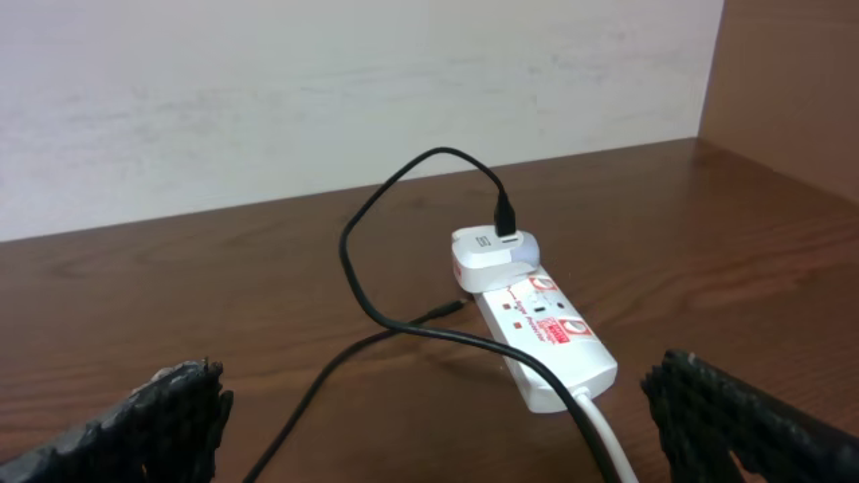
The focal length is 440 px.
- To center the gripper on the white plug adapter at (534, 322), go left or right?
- That's right.
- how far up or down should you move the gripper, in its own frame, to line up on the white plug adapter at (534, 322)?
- Shift 10.6 cm down.
